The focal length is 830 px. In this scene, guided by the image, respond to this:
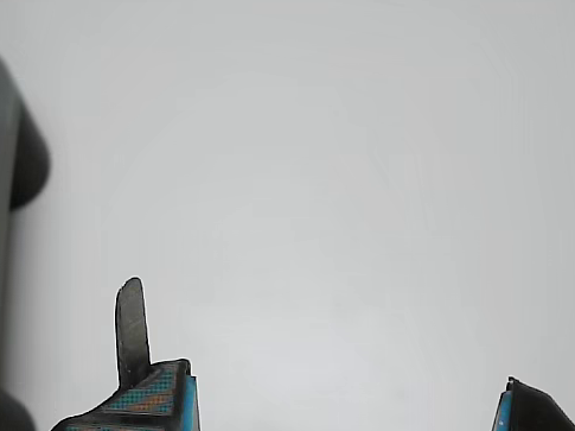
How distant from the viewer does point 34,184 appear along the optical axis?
1.006 feet

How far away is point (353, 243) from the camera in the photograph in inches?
11.23

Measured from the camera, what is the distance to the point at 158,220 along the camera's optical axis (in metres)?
0.291

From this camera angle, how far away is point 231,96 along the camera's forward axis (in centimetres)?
31.5

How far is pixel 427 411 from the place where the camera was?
257 millimetres

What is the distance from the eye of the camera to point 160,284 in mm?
279

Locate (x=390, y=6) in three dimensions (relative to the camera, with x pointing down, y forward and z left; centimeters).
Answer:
(-8.9, 33.5, -4.4)

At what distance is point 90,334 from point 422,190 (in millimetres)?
128

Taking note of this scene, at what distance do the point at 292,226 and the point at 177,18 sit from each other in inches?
4.33

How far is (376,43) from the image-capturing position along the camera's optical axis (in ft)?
1.071

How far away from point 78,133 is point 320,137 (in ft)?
0.308

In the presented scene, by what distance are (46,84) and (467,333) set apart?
0.635ft

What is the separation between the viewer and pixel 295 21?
0.332 meters

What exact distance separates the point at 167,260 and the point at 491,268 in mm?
113

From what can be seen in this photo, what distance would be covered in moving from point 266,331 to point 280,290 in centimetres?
1.6

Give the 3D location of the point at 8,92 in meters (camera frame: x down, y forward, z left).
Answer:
(-0.045, 0.280, 0.101)

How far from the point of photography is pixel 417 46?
32.5 cm

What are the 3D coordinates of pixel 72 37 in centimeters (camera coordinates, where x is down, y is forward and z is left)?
(-7.7, 33.5, 9.2)
